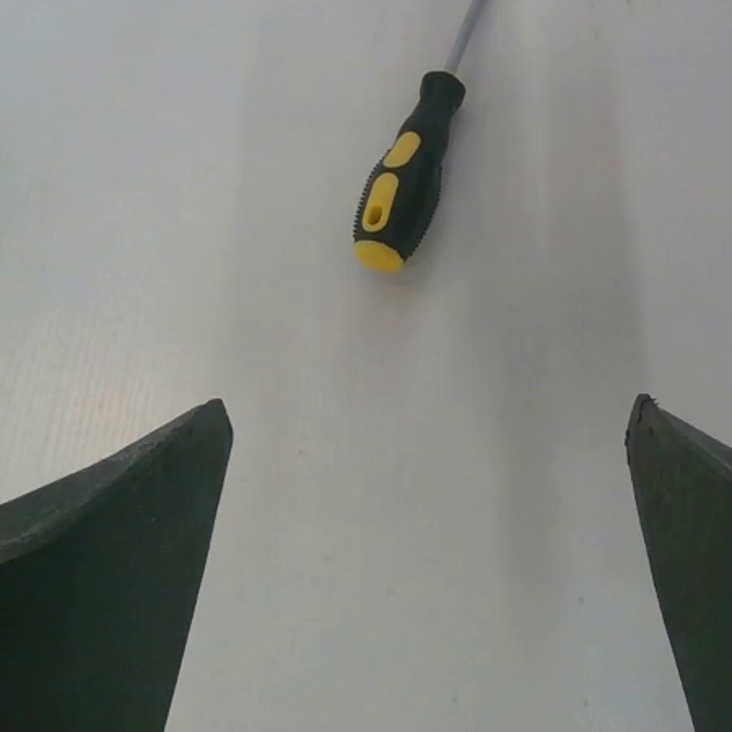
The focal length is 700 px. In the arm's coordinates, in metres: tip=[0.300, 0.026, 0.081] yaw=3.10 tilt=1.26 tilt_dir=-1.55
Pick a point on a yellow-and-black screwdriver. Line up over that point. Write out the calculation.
Yellow-and-black screwdriver: at (397, 204)
Going straight down, the gripper lands at: (473, 480)
Error right in the image ≈ -0.020 m
Error up in the image ≈ 0.086 m
Image right, in the arm's axes = (cos(yaw), sin(yaw)) = (cos(3.10), sin(3.10)) = (-0.999, 0.042)
Image up, in the arm's axes = (-sin(yaw), cos(yaw)) = (-0.042, -0.999)
Move = error right × image right + error up × image up = -0.020 × (-0.999, 0.042) + 0.086 × (-0.042, -0.999) = (0.016, -0.087) m
Goal = tip + move = (0.300, 0.026) + (0.016, -0.087) = (0.316, -0.061) m
Distance to move = √(0.016² + (-0.087)²) = 0.088 m
Lined up already (within 0.02 m)? 0.088 ≥ 0.02, so no
